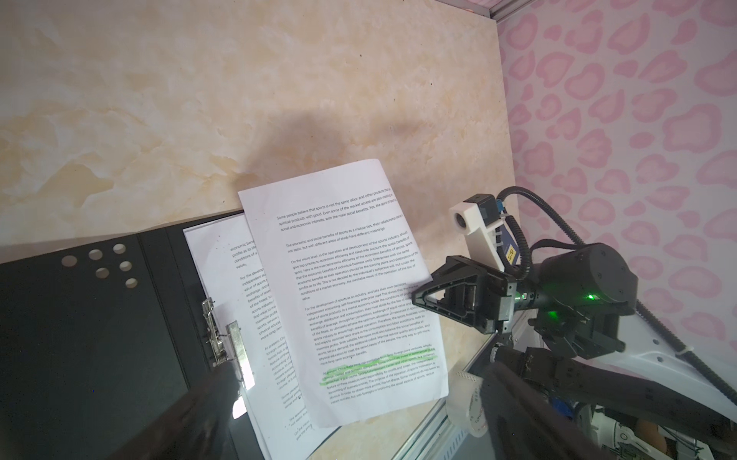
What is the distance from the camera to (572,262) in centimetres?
28.5

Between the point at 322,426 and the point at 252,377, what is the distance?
12.3 cm

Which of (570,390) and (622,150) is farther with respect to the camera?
(622,150)

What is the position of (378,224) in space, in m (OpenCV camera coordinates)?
(0.022, -0.006, 0.303)

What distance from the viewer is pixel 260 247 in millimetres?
296

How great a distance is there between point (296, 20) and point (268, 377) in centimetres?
41.2

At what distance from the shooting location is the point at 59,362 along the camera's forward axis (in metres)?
0.202

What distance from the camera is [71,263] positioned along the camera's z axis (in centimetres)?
20.6

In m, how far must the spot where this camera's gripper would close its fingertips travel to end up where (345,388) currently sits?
0.261

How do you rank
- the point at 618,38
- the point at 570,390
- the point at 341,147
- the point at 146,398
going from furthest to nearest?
1. the point at 618,38
2. the point at 570,390
3. the point at 341,147
4. the point at 146,398

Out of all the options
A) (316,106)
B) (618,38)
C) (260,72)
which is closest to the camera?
(260,72)

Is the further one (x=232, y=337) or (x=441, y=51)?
(x=441, y=51)

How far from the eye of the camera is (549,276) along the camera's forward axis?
0.305 m

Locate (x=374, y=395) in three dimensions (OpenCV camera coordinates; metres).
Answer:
(0.018, 0.190, 0.317)

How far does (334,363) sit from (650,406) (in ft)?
1.635

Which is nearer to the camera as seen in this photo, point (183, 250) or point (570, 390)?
point (183, 250)

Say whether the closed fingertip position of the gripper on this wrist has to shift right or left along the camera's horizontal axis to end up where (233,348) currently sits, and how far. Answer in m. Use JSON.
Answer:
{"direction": "left", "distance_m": 0.128}

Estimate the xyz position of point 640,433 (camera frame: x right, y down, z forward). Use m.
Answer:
(1.151, 0.780, 1.056)

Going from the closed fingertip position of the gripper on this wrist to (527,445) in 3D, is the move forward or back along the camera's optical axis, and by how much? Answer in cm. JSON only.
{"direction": "back", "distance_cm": 2.1}

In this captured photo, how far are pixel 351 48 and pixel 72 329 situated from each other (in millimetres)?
427

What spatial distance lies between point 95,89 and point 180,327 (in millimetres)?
209

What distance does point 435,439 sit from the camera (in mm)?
497

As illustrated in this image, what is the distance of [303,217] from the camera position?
304 mm

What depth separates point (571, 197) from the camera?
0.696 meters

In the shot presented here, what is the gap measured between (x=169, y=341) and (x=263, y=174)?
18.3 cm

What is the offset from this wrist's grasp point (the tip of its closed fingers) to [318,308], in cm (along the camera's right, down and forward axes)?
(-4.9, 3.6, 21.4)

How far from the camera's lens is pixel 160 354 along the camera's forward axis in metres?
0.242
